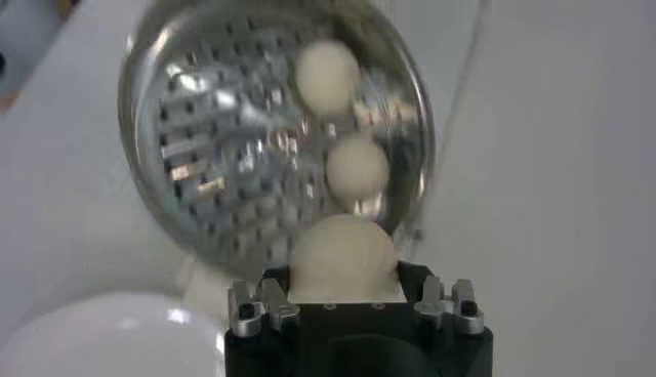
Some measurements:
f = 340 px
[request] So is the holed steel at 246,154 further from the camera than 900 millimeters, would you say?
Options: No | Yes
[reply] No
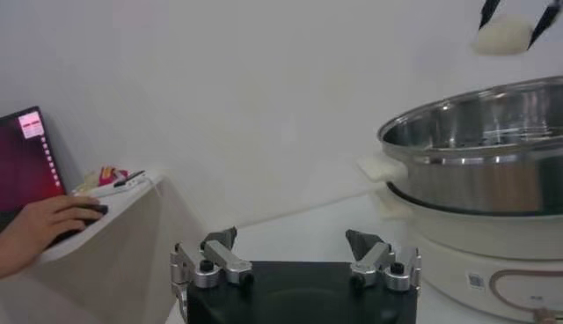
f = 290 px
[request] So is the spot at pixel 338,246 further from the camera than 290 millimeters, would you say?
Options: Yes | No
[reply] Yes
